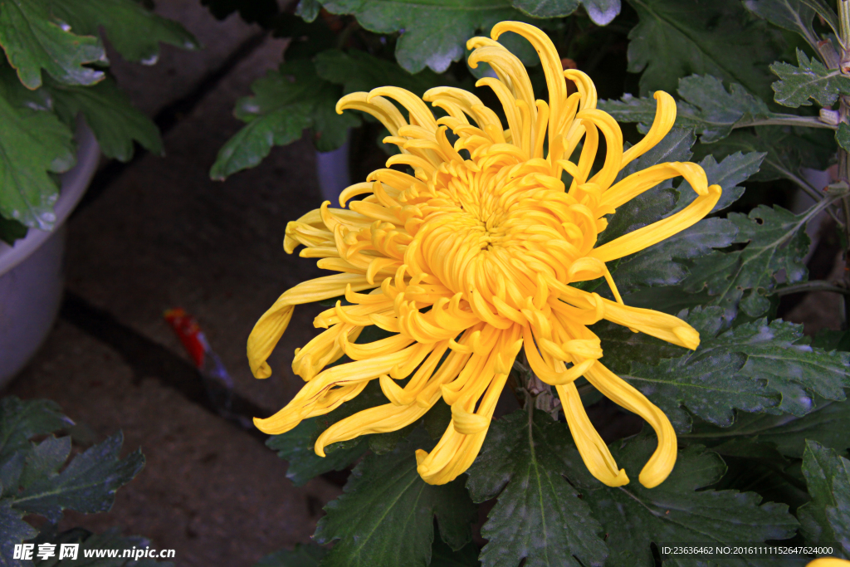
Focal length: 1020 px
<question>how far the spot at x=175, y=173 from the red plastic wrapper located at x=198, y=346
[cm]</question>
<answer>12.1</answer>
<question>Depth of the red plastic wrapper from the viewer (cm)?</question>
<answer>46.4</answer>
<question>Which of the spot at x=108, y=252 and the spot at x=718, y=101 is at the greater distance from the camera?</question>
<answer>spot at x=108, y=252</answer>
<question>Is it more than 40 cm from the camera to the spot at x=493, y=266?</question>
<answer>no</answer>
<question>Range to the spot at x=175, y=173 (cm)?</question>
<answer>54.3</answer>
